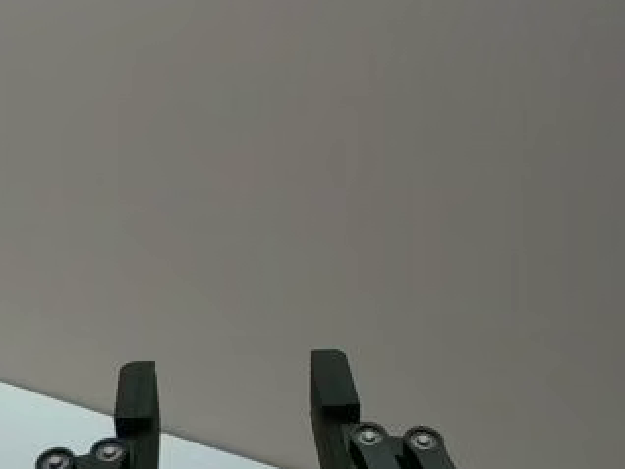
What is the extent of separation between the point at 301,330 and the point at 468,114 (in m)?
0.170

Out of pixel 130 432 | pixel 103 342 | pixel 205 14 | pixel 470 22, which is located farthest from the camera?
pixel 103 342

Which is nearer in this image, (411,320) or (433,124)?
(433,124)

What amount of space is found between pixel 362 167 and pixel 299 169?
3.8 cm

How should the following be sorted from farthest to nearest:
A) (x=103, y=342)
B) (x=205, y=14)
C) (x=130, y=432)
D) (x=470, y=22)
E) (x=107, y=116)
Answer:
(x=103, y=342), (x=107, y=116), (x=205, y=14), (x=470, y=22), (x=130, y=432)

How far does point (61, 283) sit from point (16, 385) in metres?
0.105

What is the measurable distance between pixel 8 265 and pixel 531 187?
367 millimetres

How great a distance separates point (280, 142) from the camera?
455mm

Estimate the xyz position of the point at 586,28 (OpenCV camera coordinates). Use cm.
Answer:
(13.2, -10.0, 38.3)

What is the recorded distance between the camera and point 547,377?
0.451 meters

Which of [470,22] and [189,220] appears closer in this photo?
[470,22]

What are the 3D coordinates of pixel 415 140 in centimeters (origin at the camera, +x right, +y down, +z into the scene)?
(5.5, -5.2, 42.9)

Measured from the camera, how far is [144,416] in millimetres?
152

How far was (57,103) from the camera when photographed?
49.5cm

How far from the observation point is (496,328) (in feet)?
1.479

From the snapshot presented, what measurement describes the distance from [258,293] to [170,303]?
0.218ft

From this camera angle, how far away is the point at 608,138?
15.66 inches

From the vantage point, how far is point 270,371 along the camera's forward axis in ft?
1.672

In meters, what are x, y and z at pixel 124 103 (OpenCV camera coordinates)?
(-0.119, -0.084, 0.479)

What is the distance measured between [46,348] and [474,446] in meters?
0.307

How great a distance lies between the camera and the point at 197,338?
520mm

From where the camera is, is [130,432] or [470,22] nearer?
[130,432]

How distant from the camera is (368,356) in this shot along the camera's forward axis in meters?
0.483
